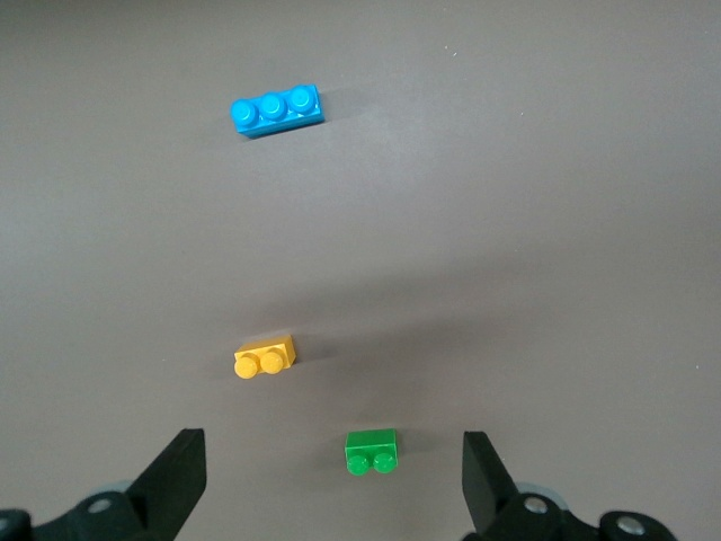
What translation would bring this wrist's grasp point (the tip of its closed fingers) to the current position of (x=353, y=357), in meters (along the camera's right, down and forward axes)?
(-0.003, 0.042, 0.390)

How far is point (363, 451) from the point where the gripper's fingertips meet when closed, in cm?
40.0

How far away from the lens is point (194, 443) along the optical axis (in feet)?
0.459

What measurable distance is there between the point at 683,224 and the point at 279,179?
1.586 ft

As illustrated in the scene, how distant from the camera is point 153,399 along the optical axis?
57.2 centimetres

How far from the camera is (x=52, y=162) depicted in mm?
524

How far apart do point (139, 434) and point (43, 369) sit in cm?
15.1

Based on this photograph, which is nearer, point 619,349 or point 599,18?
point 599,18

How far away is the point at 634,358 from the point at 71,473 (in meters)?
0.762

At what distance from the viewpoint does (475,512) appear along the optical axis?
13.6cm

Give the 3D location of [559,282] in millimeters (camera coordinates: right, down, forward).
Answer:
(239, 8, 531)

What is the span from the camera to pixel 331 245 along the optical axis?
1.744 ft

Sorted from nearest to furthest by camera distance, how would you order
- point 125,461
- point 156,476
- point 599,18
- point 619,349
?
point 156,476
point 599,18
point 619,349
point 125,461

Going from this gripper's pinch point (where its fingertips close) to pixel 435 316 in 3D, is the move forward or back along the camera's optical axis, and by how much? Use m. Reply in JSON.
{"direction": "forward", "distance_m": 0.378}

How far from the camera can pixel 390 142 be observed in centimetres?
51.0

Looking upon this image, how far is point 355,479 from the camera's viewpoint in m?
0.583

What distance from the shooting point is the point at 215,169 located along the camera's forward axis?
0.521 m

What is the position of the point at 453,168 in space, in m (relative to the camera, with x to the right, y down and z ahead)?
(0.105, -0.126, 0.513)

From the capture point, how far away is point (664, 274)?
0.525 metres

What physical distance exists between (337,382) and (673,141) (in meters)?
0.493

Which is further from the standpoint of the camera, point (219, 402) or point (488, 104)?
point (219, 402)

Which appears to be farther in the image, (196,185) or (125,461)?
(125,461)

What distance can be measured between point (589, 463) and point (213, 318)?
1.721 feet

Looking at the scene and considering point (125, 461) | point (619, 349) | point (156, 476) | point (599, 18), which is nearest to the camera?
point (156, 476)

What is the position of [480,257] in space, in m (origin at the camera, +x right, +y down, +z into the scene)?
(0.141, -0.022, 0.529)

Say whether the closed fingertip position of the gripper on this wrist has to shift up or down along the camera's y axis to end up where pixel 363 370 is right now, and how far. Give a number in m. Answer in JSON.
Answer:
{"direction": "down", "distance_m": 0.058}

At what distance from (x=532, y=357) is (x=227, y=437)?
1.348 ft
